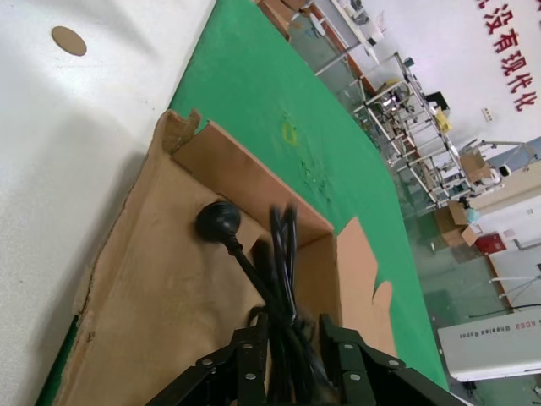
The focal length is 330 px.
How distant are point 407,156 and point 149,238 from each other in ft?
16.498

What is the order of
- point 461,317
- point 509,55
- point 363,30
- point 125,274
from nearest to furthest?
point 125,274
point 363,30
point 461,317
point 509,55

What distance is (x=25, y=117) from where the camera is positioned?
8.24 inches

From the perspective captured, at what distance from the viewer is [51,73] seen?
9.33 inches

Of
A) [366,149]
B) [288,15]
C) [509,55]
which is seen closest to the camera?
[366,149]

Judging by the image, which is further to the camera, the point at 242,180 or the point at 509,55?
the point at 509,55

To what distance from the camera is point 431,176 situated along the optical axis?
194.04 inches

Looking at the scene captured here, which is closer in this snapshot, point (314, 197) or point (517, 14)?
point (314, 197)

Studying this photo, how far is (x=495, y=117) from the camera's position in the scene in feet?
16.192

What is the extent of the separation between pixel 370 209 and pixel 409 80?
3674 mm

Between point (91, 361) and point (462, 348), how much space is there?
2.324 metres

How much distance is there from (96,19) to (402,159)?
15.745 ft

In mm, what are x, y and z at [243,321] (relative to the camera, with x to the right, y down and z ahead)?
(-23, 95, 269)

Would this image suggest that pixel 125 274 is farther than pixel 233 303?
No

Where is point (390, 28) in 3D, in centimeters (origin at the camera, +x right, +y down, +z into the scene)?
(158.0, -235.4, 437.3)

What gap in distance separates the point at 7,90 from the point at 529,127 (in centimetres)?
633.9

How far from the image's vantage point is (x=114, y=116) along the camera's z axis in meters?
0.264

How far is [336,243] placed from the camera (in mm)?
344

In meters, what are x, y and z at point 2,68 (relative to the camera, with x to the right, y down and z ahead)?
(-0.174, -0.088, 0.211)

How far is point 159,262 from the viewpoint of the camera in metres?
0.231

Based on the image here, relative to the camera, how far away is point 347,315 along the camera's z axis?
30.9cm

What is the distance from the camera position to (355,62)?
472.7cm

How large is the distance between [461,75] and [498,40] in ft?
1.863
